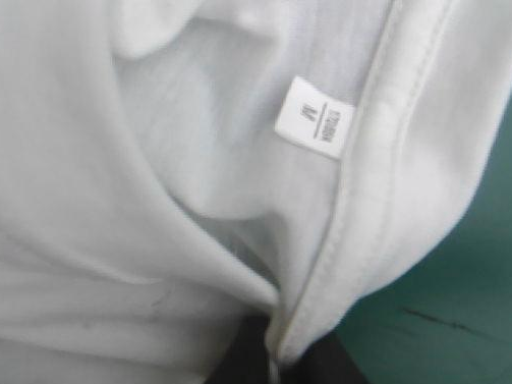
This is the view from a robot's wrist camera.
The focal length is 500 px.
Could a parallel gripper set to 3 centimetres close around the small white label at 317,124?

yes

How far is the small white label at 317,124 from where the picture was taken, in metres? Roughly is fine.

0.09 metres

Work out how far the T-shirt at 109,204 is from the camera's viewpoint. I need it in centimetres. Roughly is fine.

9 centimetres

